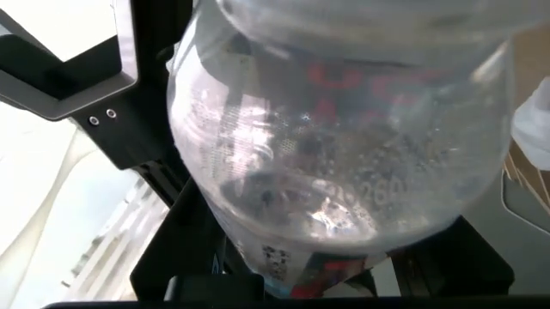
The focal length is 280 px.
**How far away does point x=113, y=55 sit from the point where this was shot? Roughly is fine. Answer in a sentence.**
Point x=113, y=55 sits 21 cm from the camera.

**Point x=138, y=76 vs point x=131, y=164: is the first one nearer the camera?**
Yes.

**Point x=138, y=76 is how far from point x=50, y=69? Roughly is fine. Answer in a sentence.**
Point x=50, y=69 and point x=138, y=76 are 9 cm apart.

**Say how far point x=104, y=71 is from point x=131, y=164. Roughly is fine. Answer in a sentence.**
As the crow flies, point x=104, y=71 to point x=131, y=164 is 8 cm.

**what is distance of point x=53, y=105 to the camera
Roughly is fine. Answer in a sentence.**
By my estimate, point x=53, y=105 is 22 cm from the camera.

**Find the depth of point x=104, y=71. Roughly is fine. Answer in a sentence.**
The distance between the lens and point x=104, y=71 is 21 cm.

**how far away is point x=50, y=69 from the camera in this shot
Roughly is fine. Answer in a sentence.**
From where the picture was taken, point x=50, y=69 is about 23 cm away.

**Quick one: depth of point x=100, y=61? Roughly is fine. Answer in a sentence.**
The estimated depth of point x=100, y=61 from the camera is 21 cm.

